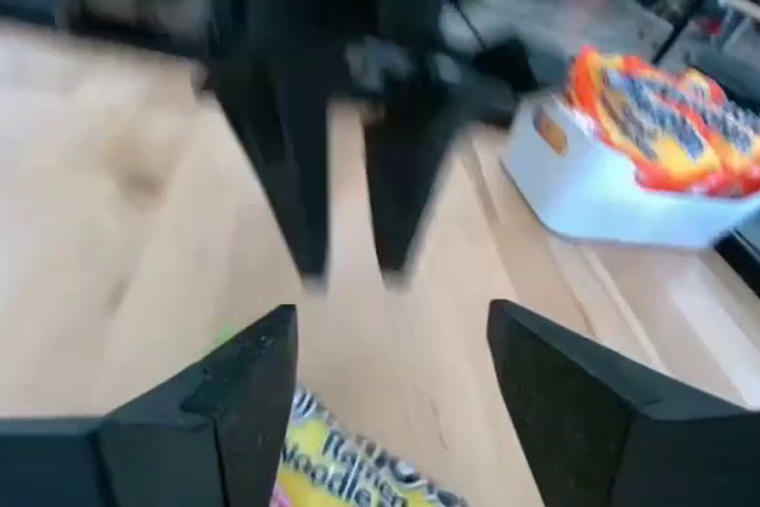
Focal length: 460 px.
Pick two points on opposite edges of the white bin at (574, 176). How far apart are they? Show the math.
Physical size ≈ 21.2 cm
Opposite edges: (505, 147), (734, 227)
Apparent size = sqrt((734 - 505)^2 + (227 - 147)^2) = 243 px
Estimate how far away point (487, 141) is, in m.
0.484
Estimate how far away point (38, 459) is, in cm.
3.6
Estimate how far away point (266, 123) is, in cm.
15.4
